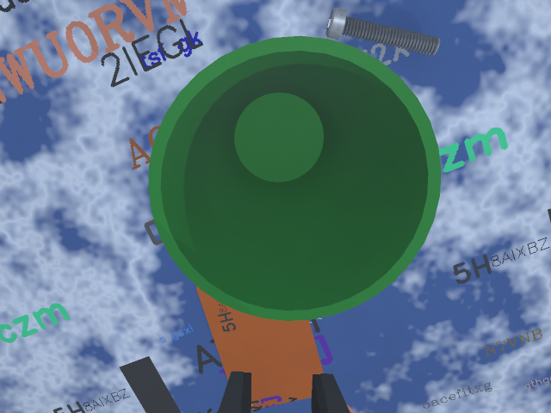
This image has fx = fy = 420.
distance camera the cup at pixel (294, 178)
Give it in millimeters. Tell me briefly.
I'd say 207 millimeters.
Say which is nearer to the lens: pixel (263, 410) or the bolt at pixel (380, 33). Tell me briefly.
Looks like the bolt at pixel (380, 33).
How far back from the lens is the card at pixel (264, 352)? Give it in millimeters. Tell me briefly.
That's 237 millimeters.
